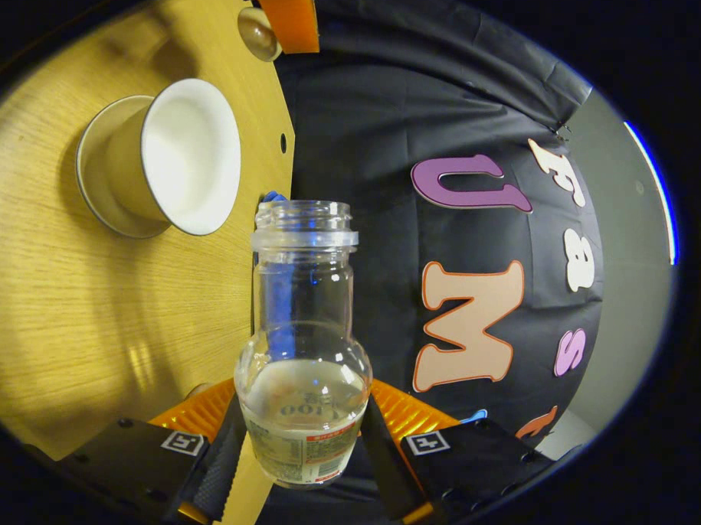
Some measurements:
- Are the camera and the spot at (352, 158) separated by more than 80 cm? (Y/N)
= N
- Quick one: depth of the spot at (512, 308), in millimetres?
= 570
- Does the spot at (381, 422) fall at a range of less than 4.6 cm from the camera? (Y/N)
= N
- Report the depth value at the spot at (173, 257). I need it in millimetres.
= 165
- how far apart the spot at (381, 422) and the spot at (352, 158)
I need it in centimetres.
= 71.1
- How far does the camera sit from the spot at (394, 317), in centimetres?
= 57.1
